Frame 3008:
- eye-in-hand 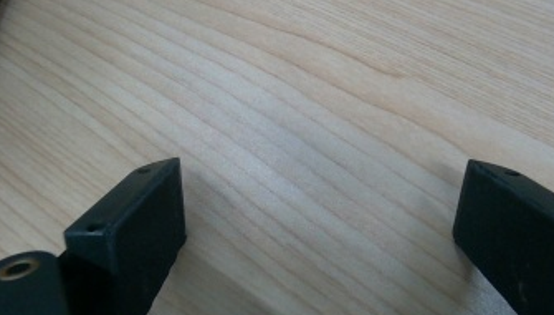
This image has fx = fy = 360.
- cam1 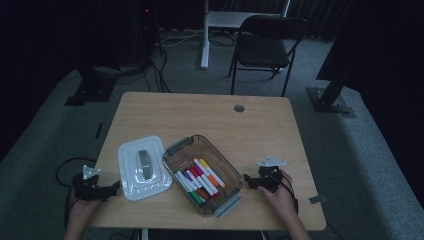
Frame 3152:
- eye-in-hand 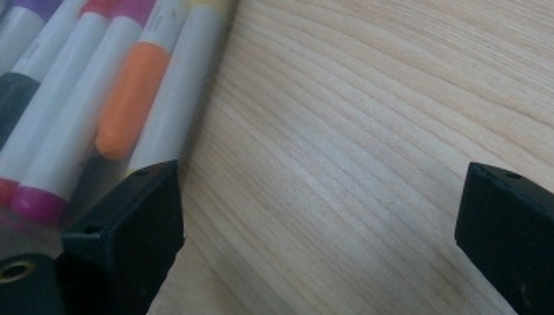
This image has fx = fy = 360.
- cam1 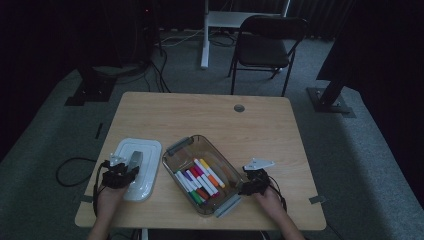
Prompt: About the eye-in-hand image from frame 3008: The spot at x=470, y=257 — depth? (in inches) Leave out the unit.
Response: 3.7

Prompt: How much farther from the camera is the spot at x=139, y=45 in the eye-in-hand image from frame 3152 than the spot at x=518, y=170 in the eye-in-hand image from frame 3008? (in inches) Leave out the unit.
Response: 1.4

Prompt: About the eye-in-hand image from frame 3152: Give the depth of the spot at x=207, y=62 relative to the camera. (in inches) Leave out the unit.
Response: 5.8

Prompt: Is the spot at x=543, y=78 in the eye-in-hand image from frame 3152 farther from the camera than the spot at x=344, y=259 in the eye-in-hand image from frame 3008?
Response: yes

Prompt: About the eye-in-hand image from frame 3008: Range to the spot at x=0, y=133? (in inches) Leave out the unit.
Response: 4.8

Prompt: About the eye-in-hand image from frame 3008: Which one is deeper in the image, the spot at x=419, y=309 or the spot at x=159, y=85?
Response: spot at x=159, y=85

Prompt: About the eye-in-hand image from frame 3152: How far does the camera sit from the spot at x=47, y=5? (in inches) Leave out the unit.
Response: 6.5

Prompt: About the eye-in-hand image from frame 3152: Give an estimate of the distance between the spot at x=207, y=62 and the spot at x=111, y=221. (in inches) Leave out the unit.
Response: 3.8

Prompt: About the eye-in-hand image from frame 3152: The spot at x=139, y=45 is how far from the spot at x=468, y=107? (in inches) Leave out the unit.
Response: 5.1

